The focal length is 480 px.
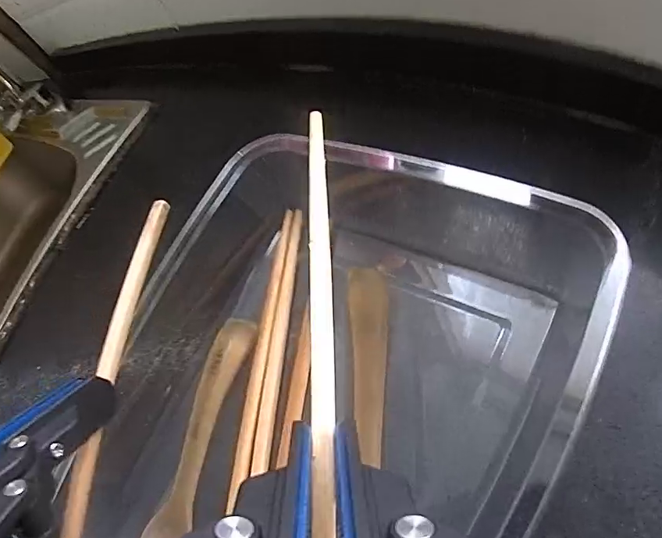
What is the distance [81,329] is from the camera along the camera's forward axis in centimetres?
31.5

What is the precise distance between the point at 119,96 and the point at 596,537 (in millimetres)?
557

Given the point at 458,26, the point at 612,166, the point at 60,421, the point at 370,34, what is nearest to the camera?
the point at 60,421

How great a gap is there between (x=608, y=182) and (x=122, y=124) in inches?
16.28

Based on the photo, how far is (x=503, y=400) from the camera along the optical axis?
19.7 cm

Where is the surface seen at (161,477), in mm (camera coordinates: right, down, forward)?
(-93, 112, 232)

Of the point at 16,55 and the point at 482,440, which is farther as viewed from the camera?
the point at 16,55

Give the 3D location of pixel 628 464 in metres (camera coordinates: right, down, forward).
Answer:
(0.129, 0.080, 0.165)

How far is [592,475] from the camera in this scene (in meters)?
0.169

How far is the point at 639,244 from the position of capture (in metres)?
0.209

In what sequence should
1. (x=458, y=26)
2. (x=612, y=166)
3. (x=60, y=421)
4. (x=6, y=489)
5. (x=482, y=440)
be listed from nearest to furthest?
(x=6, y=489) < (x=60, y=421) < (x=482, y=440) < (x=612, y=166) < (x=458, y=26)

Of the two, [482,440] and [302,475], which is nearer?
[302,475]

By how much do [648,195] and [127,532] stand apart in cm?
34.4

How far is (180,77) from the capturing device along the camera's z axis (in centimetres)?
43.4

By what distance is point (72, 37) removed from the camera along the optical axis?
517 mm

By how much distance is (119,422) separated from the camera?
0.233 meters

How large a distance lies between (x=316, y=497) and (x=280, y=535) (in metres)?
0.045

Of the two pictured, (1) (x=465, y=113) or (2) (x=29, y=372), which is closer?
(1) (x=465, y=113)

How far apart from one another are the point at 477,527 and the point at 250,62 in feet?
1.278

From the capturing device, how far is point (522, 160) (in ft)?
0.839

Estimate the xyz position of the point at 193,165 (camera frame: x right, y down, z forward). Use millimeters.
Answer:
(-104, -81, 353)

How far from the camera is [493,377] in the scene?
0.668 feet

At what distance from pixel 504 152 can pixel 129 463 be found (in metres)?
0.279
